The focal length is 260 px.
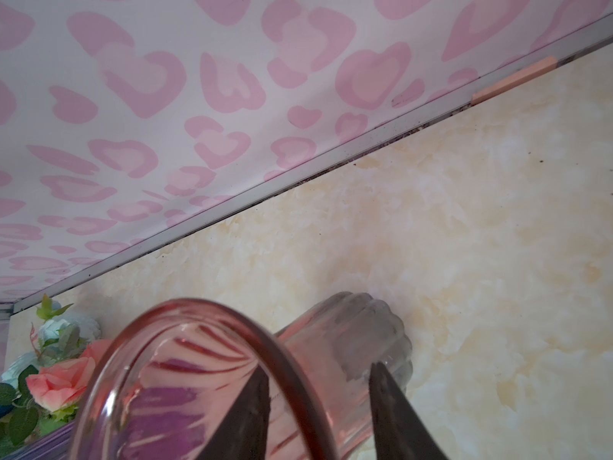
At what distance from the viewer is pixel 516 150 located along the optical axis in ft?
0.764

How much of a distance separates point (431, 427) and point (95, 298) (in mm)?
544

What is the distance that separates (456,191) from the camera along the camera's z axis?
0.249 m

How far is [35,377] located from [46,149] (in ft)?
0.913

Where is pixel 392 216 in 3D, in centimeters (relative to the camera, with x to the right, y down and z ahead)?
(9.3, -1.3, 27.2)

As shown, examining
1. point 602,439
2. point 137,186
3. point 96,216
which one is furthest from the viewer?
point 96,216

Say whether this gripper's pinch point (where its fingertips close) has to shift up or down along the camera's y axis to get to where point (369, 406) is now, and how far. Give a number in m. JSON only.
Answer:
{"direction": "down", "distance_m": 0.046}

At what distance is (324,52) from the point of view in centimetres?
21.7

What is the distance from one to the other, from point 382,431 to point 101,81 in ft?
0.912

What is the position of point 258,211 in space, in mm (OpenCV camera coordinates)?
(-65, -24, 352)

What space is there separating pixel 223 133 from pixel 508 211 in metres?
0.291

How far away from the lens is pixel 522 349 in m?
0.204

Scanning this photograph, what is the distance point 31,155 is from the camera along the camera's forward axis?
26.0cm

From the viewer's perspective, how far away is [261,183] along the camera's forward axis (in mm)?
359

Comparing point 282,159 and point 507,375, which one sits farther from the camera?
point 282,159

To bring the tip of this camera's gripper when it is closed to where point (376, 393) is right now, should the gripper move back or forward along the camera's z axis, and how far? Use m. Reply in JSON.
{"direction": "back", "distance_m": 0.017}

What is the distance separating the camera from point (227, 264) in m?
0.357

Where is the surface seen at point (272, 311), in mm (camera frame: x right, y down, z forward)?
(-40, 93, 313)

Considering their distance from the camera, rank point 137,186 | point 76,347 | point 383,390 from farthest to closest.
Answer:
point 76,347
point 137,186
point 383,390

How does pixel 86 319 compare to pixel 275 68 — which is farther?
pixel 86 319

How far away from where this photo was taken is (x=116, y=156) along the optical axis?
28.1 cm

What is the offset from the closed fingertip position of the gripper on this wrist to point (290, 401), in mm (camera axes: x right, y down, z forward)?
(-7, -13, -34)

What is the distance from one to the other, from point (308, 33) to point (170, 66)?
0.362 ft

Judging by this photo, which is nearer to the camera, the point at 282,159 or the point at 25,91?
the point at 25,91

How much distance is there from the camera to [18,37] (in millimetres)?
174

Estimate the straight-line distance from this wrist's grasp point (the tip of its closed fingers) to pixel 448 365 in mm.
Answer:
191

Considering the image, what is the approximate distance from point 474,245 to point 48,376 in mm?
518
